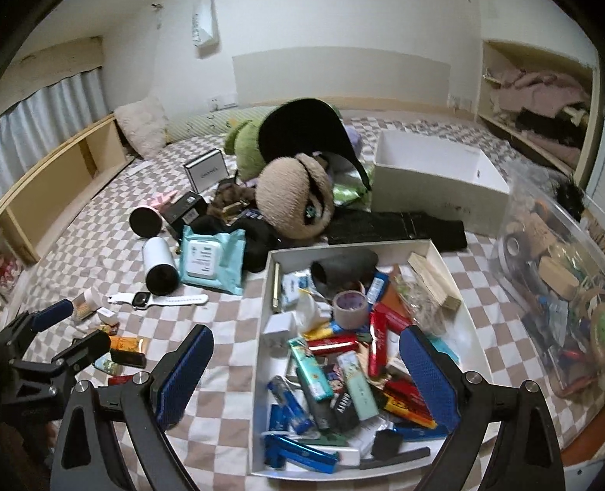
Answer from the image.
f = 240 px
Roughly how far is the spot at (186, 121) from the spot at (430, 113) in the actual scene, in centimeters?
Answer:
133.9 cm
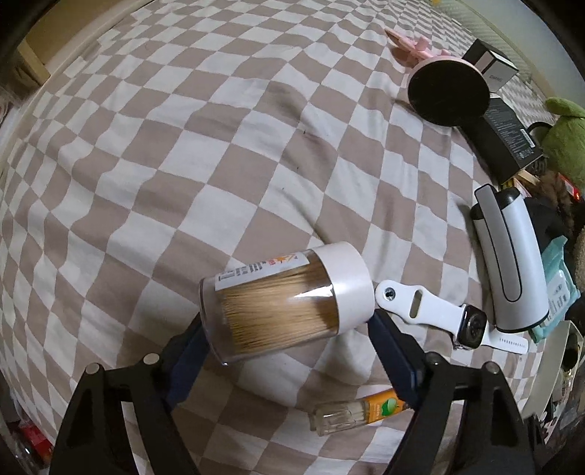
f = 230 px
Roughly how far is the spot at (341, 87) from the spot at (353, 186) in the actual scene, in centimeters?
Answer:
11.5 cm
